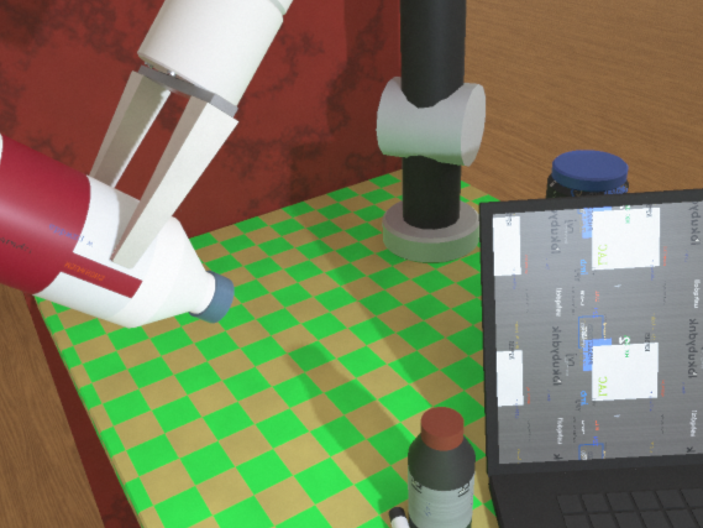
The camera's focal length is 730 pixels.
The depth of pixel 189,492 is 60.3 cm.
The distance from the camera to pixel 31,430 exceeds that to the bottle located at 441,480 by 130.9 cm.
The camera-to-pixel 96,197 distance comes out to 36.5 cm.
